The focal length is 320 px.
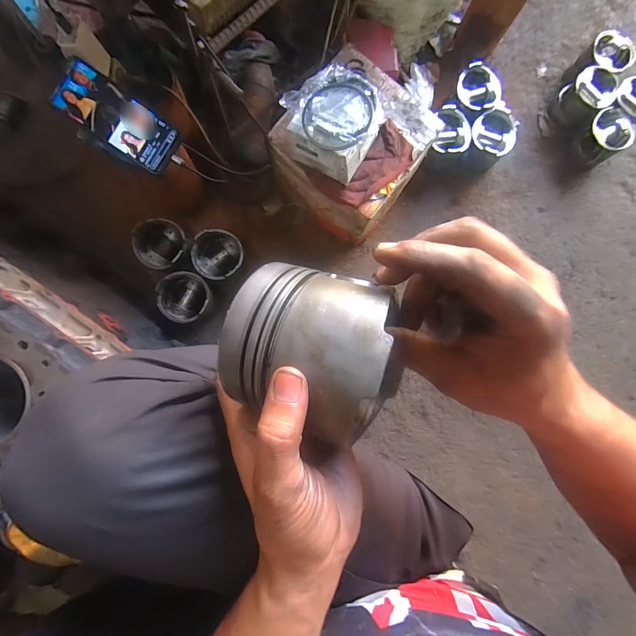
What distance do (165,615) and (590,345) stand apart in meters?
0.96

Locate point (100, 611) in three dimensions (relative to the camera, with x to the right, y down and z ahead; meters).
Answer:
(-0.253, 0.341, 0.376)

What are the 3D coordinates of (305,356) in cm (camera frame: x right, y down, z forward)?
(-0.6, 1.8, 15.3)

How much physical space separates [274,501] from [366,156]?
1.706ft

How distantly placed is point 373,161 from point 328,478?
0.49 meters

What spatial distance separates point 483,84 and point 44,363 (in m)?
0.92

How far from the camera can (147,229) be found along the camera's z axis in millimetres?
602

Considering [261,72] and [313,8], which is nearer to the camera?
[261,72]

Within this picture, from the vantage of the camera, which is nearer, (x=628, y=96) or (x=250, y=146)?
(x=250, y=146)

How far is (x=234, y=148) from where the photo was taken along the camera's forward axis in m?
0.56

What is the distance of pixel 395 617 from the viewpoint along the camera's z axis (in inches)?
9.10

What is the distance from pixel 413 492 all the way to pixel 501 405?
0.646ft

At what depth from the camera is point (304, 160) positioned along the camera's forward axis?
50.6cm

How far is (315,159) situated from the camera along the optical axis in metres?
0.49

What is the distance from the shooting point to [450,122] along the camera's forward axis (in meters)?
0.69

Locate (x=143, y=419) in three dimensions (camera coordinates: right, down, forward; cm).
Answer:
(-10.7, 6.2, 19.8)

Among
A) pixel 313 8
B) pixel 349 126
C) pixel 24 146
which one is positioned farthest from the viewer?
pixel 313 8

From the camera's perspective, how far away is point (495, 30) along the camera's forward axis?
668 mm

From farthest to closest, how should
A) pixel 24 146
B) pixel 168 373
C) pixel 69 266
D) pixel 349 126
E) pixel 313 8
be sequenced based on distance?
pixel 313 8 > pixel 24 146 > pixel 69 266 > pixel 349 126 > pixel 168 373

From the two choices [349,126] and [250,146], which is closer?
[349,126]

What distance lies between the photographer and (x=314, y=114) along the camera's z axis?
1.527 feet

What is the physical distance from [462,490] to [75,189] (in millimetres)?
1040

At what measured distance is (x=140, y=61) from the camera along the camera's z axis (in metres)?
0.38
